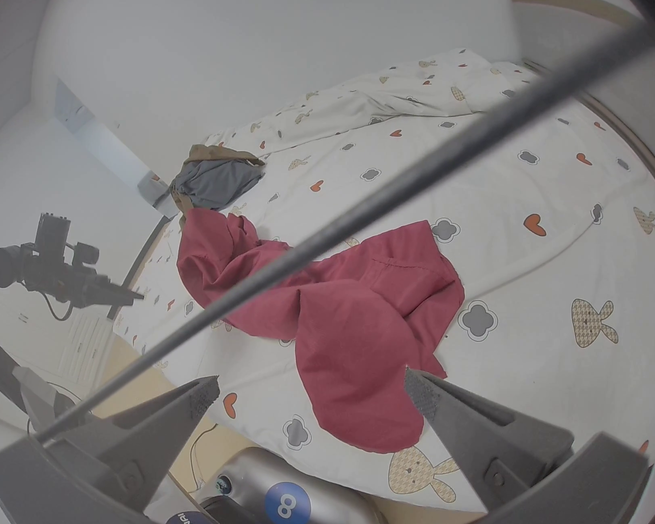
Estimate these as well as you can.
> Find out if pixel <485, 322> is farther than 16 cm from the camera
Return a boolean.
true
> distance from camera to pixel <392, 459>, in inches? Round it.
I'd estimate 7 in.
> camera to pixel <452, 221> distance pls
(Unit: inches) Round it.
12 in or so.
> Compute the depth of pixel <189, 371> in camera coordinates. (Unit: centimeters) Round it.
Around 36 cm.
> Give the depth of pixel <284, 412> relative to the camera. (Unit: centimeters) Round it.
Approximately 24 cm.
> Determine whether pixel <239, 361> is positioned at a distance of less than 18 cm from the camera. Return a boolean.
false
